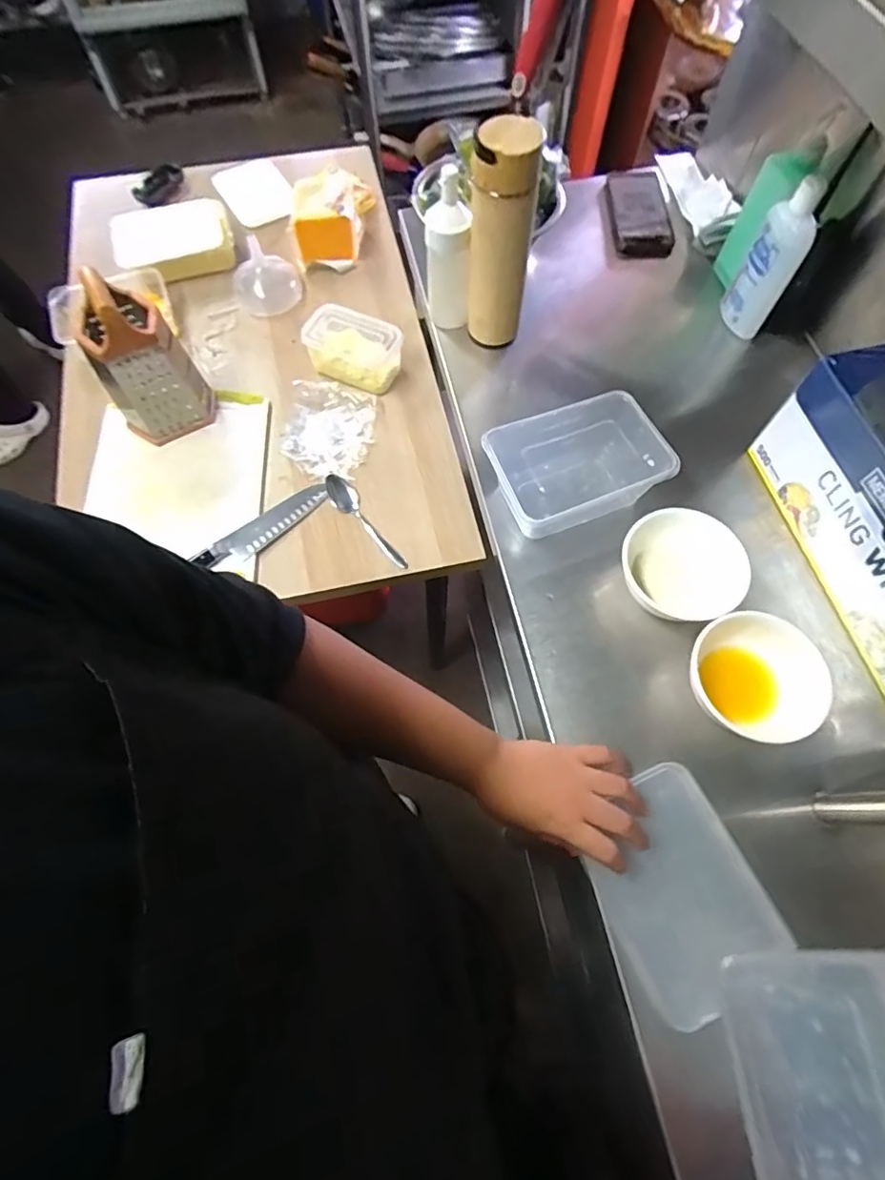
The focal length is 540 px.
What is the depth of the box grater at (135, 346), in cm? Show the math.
Edge pixels: (79, 269), (189, 434)
Physical size ≈ 27.7 cm
Size in the image = sqrt((189 - 79)^2 + (434 - 269)^2) = 198 px
Distance from the camera = focal length * physical size / size in the image = 540 * 27.7 / 198 = 75.5 cm
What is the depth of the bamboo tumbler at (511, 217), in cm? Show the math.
Edge pixels: (513, 114), (488, 349)
Physical size ≈ 26.5 cm
Size in the image = sqrt((513 - 488)^2 + (349 - 114)^2) = 236 px
Distance from the camera = focal length * physical size / size in the image = 540 * 26.5 / 236 = 60.6 cm
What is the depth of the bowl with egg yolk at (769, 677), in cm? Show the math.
Edge pixels: (689, 677), (831, 677)
Physical size ≈ 13.2 cm
Size in the image = 831 - 689 = 142 px
Distance from the camera = focal length * physical size / size in the image = 540 * 13.2 / 142 = 50.2 cm
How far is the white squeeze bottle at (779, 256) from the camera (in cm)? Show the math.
Edge pixels: (819, 175), (732, 334)
Physical size ≈ 21.2 cm
Size in the image = sqrt((819 - 732)^2 + (334 - 175)^2) = 181 px
Distance from the camera = focal length * physical size / size in the image = 540 * 21.2 / 181 = 63.2 cm
